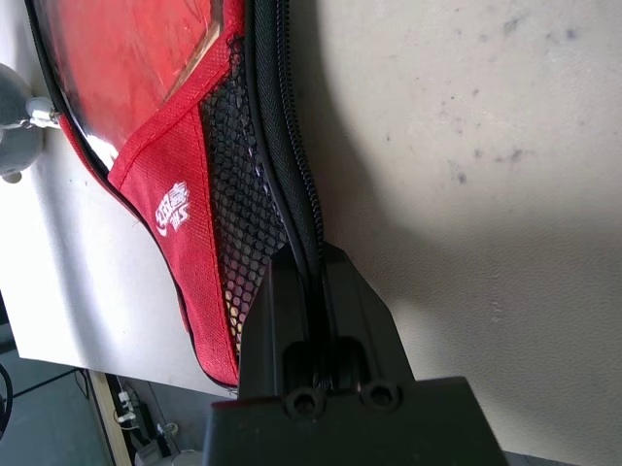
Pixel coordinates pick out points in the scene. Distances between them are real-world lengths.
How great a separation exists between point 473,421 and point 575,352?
0.266ft

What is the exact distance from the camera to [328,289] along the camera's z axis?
0.106 metres

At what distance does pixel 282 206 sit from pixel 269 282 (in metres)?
0.025

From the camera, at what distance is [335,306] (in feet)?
0.325

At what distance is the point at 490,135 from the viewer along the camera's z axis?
0.123m

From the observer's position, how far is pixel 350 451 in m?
0.059

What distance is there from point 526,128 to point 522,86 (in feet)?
0.041

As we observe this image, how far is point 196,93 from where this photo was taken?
0.152 meters

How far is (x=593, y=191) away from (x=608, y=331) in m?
0.042

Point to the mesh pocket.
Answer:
(236, 175)

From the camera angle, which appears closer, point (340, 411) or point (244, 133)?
point (340, 411)

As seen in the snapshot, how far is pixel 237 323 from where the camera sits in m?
0.154

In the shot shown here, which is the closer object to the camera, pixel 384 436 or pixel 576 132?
pixel 384 436

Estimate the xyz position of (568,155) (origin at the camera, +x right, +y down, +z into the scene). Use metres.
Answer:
(0.077, -0.023, 0.111)

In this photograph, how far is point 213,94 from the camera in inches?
5.73

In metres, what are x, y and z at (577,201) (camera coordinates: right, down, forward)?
(0.080, -0.009, 0.111)

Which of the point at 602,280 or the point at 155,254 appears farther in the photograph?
the point at 155,254

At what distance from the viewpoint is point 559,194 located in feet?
0.375
